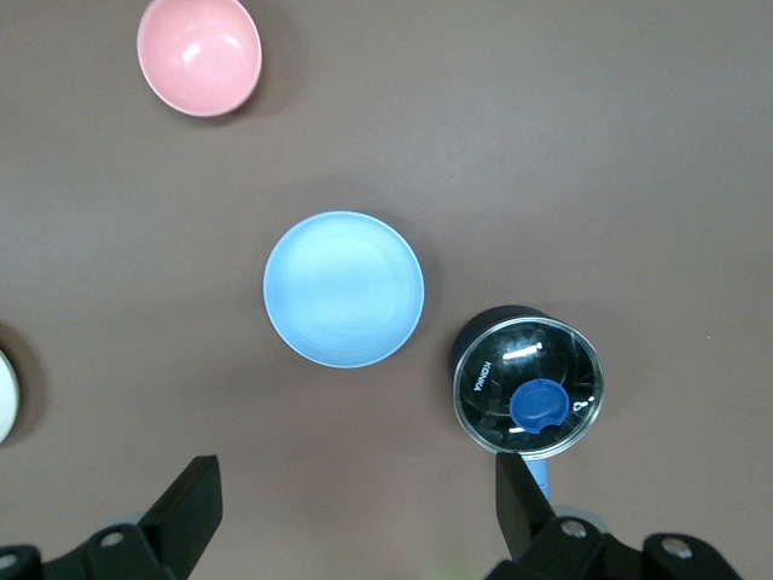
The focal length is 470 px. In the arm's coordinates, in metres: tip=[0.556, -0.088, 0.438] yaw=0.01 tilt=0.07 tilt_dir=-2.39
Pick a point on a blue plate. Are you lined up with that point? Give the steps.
Blue plate: pixel (342, 277)
Going straight down, the gripper lands at: (394, 283)
Offset right in the image ≈ -0.067 m
Offset up in the image ≈ 0.009 m
Image right, in the arm's axes = (cos(yaw), sin(yaw)) = (cos(0.01), sin(0.01)) = (1.000, 0.010)
Image up, in the arm's axes = (-sin(yaw), cos(yaw)) = (-0.010, 1.000)
Move = offset right × image right + offset up × image up = -0.067 × (1.000, 0.010) + 0.009 × (-0.010, 1.000) = (-0.067, 0.008) m
Target = tip + move = (0.556, -0.088) + (-0.067, 0.008) = (0.489, -0.080) m
Length of the move = √((-0.067)² + 0.008²) = 0.067 m
Lined up (within 0.02 m)? 0.067 ≥ 0.02, so no
